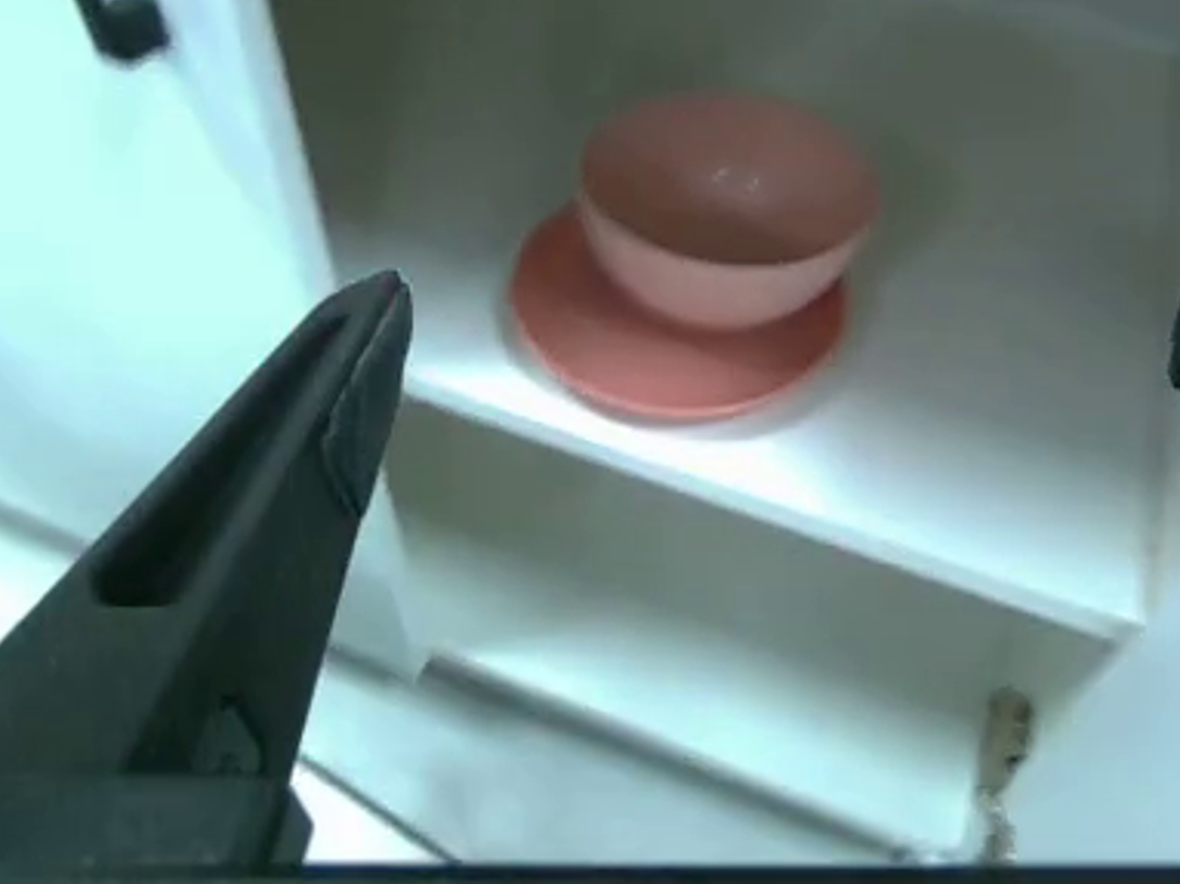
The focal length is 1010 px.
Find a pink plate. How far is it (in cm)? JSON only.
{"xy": [660, 371], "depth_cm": 45.6}
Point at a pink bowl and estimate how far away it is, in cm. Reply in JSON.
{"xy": [728, 186], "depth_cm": 50.9}
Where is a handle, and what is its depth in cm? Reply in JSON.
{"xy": [121, 20], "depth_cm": 32.4}
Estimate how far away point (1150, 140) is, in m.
0.605
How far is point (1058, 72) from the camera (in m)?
0.649
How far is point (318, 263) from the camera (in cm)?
41.8
